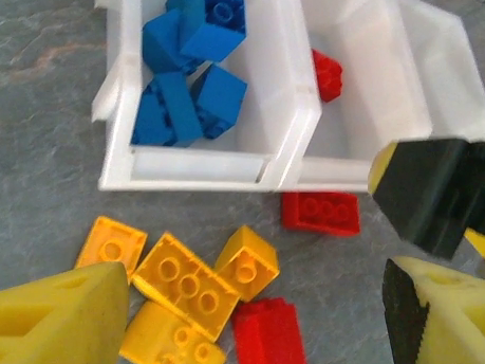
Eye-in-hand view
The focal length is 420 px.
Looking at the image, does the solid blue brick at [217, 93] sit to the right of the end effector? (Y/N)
N
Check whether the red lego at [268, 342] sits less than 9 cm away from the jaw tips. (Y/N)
N
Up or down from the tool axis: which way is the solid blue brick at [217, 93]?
down
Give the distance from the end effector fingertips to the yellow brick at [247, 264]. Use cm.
18.6
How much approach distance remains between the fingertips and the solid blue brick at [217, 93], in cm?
20.5
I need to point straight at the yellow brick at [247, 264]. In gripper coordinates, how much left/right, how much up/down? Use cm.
left: 0.4, down: 12.7
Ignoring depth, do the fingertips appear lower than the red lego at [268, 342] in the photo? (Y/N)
N
